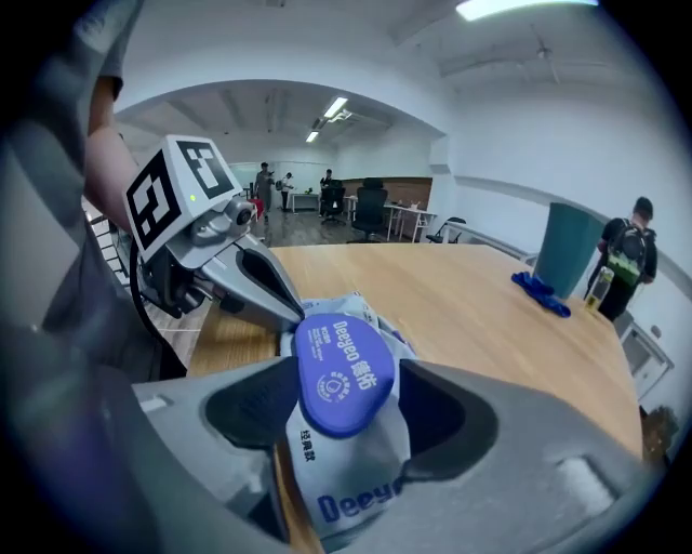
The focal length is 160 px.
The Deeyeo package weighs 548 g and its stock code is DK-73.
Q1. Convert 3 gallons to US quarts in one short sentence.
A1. 3 US gallons equal 12 US quarts.

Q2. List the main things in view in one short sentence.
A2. In view are grippers, a white and purple Deeyeo package, a wooden table, a teal bin-like container, a dark blue item, office chairs, desks and several people.

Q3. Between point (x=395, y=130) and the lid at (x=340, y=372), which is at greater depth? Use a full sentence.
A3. Measured from the camera, the farther of point (x=395, y=130) and the lid at (x=340, y=372) is point (x=395, y=130).

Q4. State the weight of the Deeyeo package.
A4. 548 g

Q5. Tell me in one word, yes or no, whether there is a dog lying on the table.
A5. No

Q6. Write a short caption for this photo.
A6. Grippers at work over a wooden table

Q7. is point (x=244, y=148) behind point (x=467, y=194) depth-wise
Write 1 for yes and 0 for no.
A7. 1

